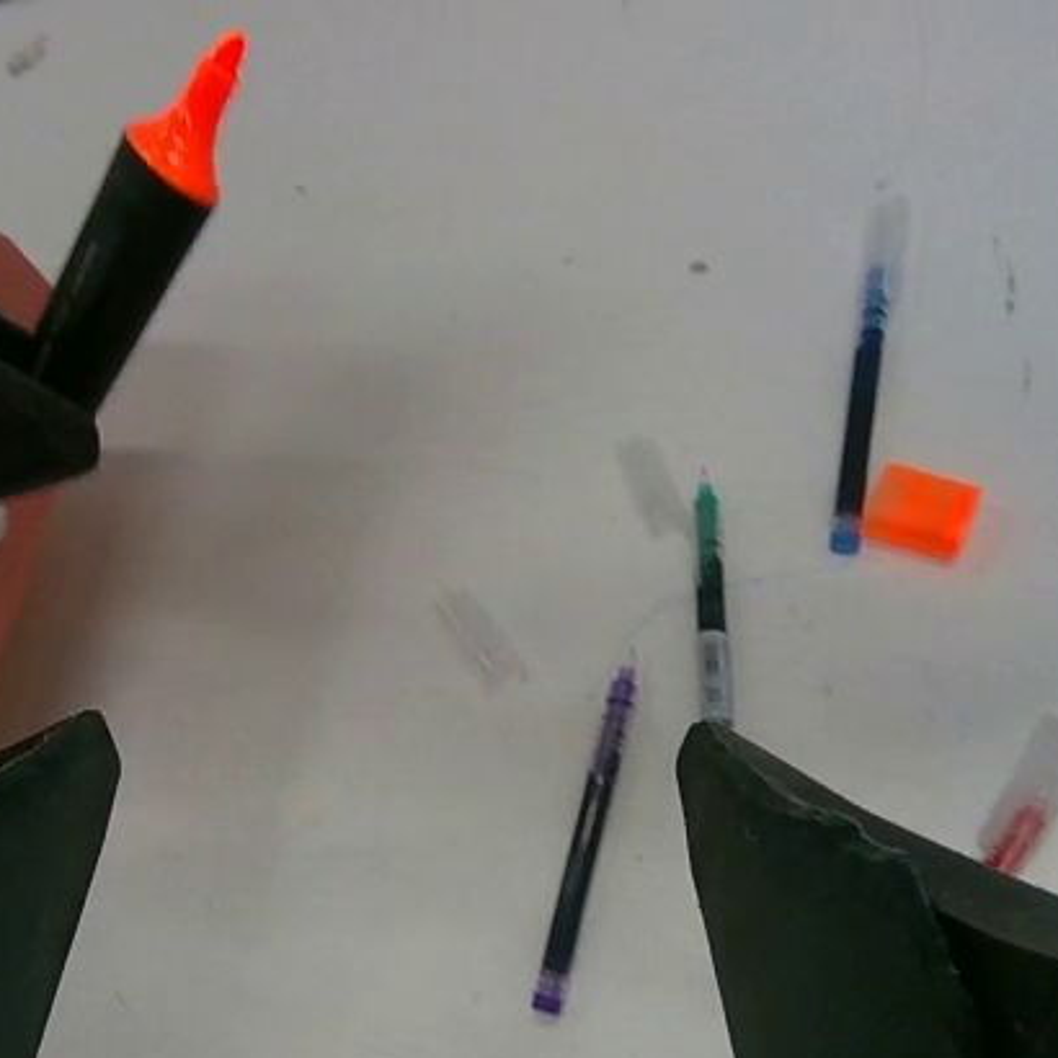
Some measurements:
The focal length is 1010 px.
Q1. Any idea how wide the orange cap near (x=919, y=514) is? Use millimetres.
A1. approx. 31 millimetres

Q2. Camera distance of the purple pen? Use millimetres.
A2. approx. 342 millimetres

